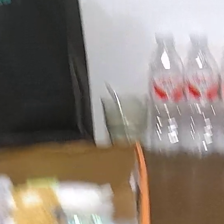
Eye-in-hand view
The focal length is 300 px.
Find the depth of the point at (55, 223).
~267 mm
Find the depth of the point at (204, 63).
~522 mm
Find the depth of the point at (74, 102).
~491 mm
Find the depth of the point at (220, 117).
~532 mm
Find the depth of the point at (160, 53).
~541 mm
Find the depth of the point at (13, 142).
~529 mm
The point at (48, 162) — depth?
~418 mm
